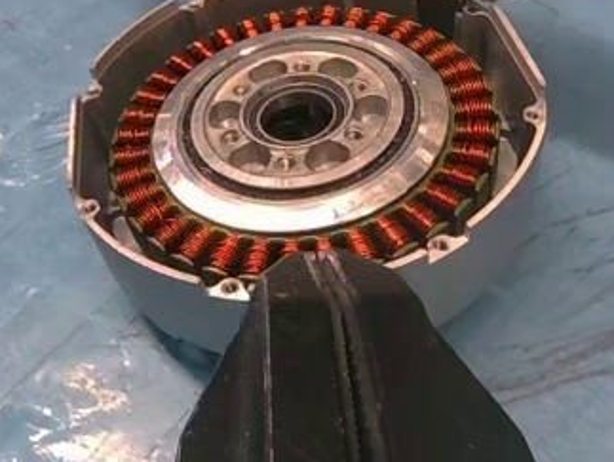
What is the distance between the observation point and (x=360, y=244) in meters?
0.135

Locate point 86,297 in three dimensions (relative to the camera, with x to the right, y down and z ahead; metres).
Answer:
(-0.049, 0.015, 0.165)

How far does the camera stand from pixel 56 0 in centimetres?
24.1

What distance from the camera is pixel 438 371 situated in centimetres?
7.6

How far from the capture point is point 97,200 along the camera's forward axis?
152 millimetres

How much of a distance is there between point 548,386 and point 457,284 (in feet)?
0.095

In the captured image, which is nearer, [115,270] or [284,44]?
[115,270]

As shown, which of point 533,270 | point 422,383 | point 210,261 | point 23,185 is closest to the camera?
point 422,383

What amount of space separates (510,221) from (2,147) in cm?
13.6

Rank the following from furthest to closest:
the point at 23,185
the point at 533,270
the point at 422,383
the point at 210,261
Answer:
the point at 23,185 → the point at 533,270 → the point at 210,261 → the point at 422,383

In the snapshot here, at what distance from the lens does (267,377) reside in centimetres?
7.2

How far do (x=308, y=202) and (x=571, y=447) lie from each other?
6.2cm

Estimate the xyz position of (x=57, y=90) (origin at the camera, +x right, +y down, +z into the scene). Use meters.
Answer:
(-0.072, -0.041, 0.211)

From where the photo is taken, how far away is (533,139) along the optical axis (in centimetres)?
13.7

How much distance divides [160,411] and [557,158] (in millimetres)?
104

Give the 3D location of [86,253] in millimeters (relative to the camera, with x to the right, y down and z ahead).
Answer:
(-51, 5, 173)

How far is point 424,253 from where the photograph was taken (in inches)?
4.81

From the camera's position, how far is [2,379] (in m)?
0.154

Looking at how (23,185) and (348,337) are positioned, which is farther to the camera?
(23,185)

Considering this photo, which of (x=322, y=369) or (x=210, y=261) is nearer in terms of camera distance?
(x=322, y=369)

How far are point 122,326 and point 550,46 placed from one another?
0.424 ft

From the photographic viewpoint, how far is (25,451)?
144 mm
